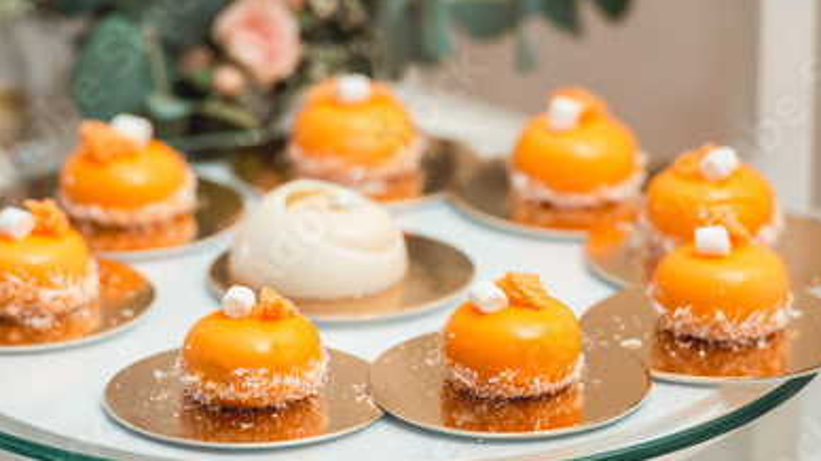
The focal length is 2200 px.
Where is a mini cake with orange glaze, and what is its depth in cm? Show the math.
Location: (252, 354)
Opposite edges: (178, 360), (324, 349)
Size in pixels = √((324 - 178)² + (360 - 349)²) = 146 px
Physical size ≈ 4.5 cm
Distance = focal length × physical size / size in pixels = 2200 × 4.5 / 146 = 67.8 cm
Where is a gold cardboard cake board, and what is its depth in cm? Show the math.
Location: (504, 417)
Opposite edges: (371, 390), (644, 398)
Size in pixels = √((644 - 371)² + (398 - 390)²) = 273 px
Physical size ≈ 8.4 cm
Distance = focal length × physical size / size in pixels = 2200 × 8.4 / 273 = 67.7 cm
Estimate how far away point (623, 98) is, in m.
1.295
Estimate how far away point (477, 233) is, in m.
0.829
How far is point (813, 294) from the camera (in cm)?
76.5
